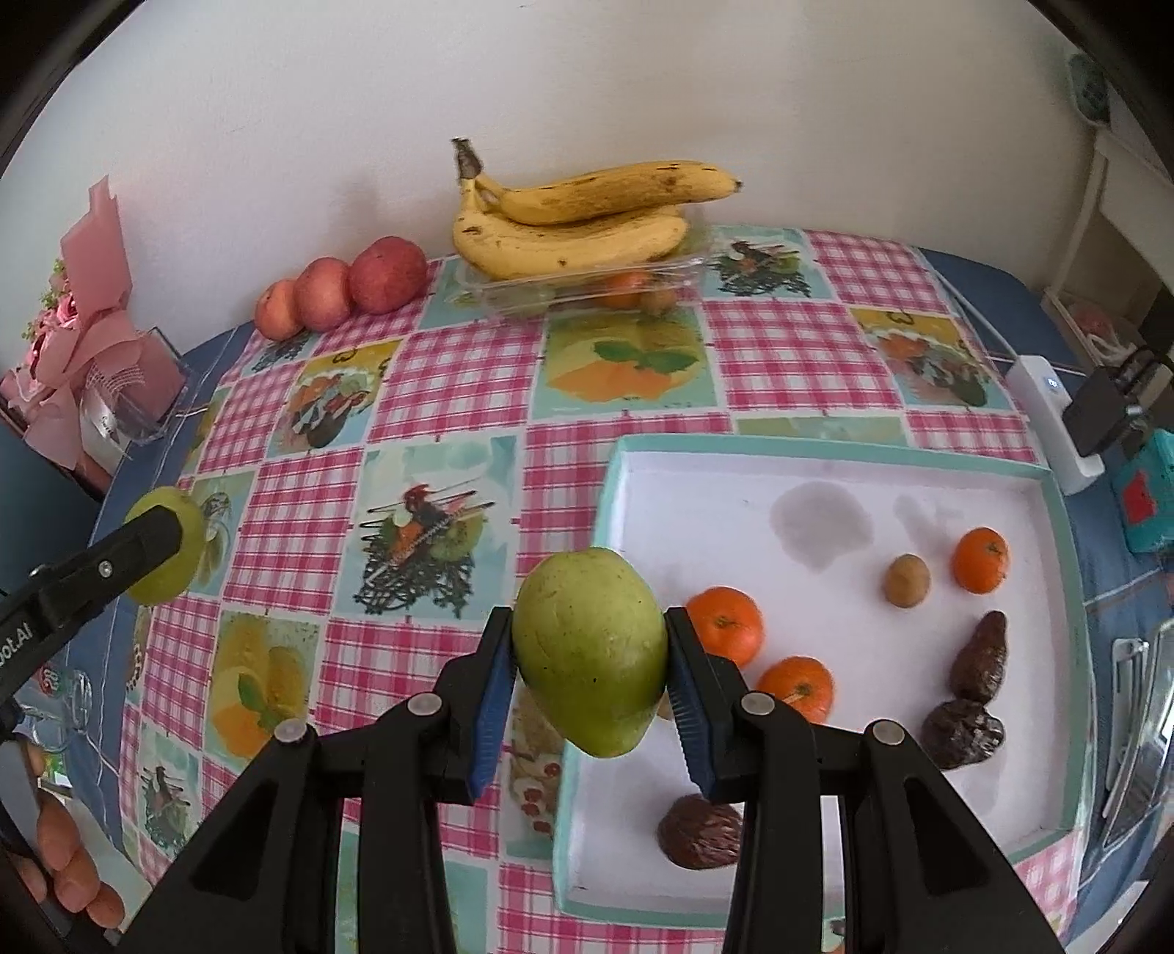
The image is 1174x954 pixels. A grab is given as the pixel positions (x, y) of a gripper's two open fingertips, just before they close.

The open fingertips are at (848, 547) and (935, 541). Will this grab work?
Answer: No

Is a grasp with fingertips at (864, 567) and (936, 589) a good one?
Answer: Yes

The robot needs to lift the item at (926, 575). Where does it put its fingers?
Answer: [[880, 546], [920, 625]]

